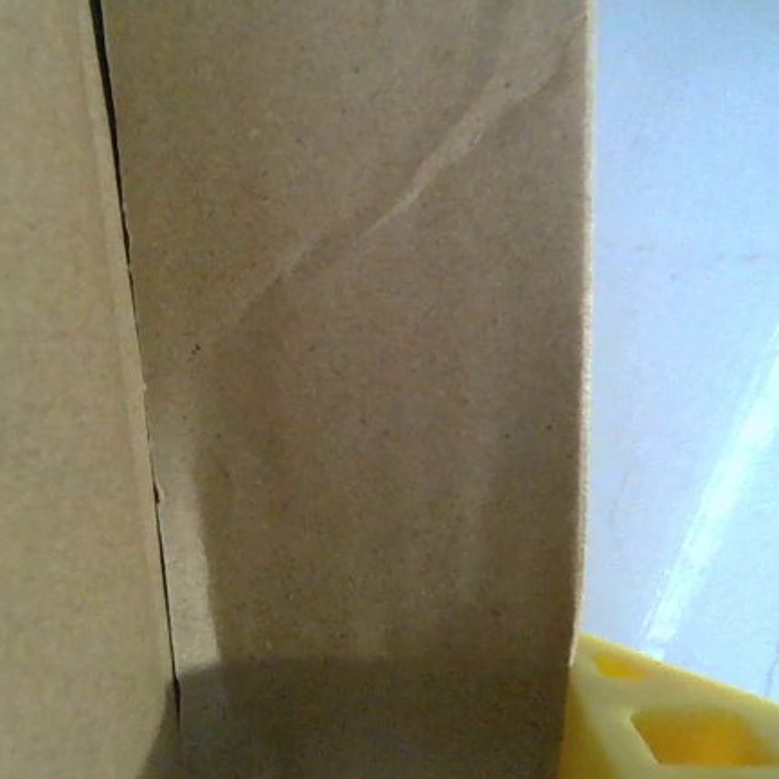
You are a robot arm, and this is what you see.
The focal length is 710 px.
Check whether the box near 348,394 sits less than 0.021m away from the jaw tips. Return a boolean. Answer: False
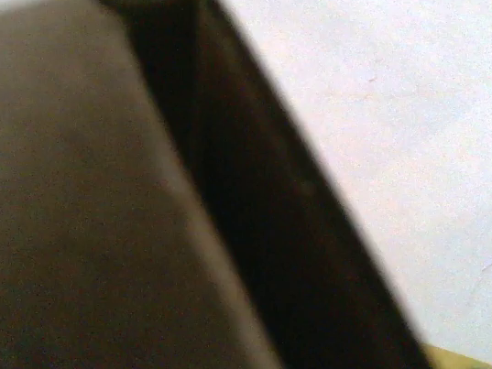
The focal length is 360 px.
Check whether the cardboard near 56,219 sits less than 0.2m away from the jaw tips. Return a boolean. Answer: True
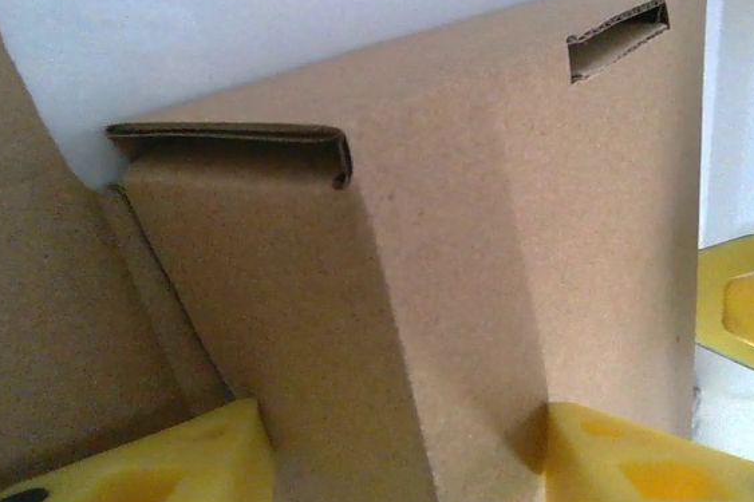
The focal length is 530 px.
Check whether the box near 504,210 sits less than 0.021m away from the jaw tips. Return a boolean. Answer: False
